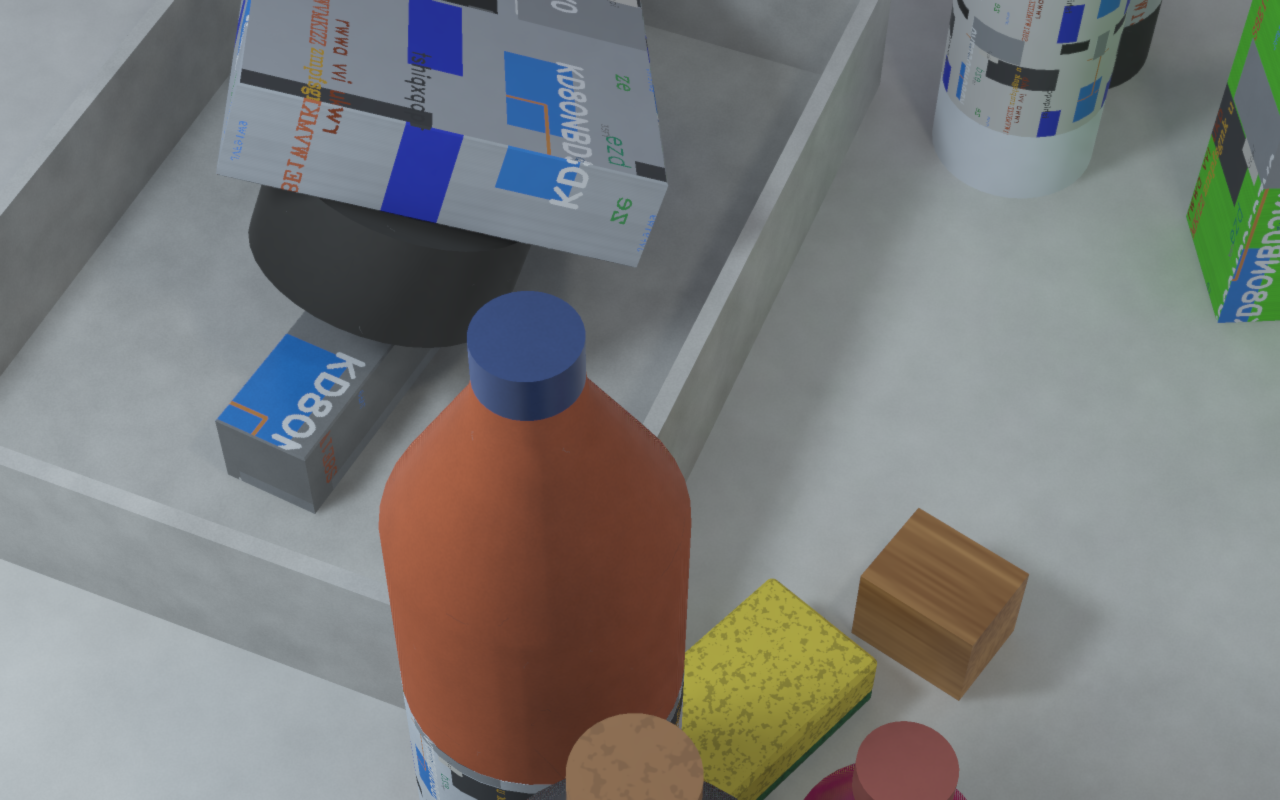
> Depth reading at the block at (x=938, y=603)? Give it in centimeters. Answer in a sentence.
The depth of the block at (x=938, y=603) is 81.5 centimeters.
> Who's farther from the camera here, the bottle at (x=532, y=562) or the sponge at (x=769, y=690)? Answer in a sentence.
Comparing the sponge at (x=769, y=690) and the bottle at (x=532, y=562), the more distant object is the sponge.
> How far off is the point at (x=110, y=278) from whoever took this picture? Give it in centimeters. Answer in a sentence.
Seen from the camera, the point at (x=110, y=278) lies at a depth of 96.1 centimeters.
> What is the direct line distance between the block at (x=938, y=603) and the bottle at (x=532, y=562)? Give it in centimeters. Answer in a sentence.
From the block at (x=938, y=603) to the bottle at (x=532, y=562) it is 28.7 centimeters.
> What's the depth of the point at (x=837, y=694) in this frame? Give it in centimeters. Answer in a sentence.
The distance from the camera to the point at (x=837, y=694) is 80.6 centimeters.
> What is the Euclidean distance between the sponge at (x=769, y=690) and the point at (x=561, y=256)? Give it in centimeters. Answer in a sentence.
A straight line from the sponge at (x=769, y=690) to the point at (x=561, y=256) would be 25.4 centimeters long.
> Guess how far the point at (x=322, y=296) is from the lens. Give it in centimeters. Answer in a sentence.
Along the camera's viewing axis, the point at (x=322, y=296) is 83.6 centimeters out.
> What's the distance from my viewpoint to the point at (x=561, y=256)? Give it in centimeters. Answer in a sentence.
The camera sees the point at (x=561, y=256) at a depth of 97.2 centimeters.
